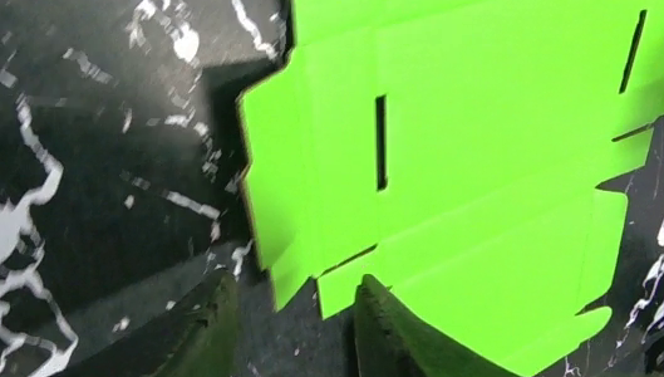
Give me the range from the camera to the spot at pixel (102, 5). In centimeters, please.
I'd estimate 11.8 centimeters.

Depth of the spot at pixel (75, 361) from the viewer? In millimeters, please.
Its depth is about 150 millimeters.

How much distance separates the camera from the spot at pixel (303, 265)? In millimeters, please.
Close to 182 millimeters.

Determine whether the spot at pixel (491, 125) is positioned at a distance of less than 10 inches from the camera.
Yep.

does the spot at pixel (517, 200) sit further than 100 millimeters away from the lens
Yep.

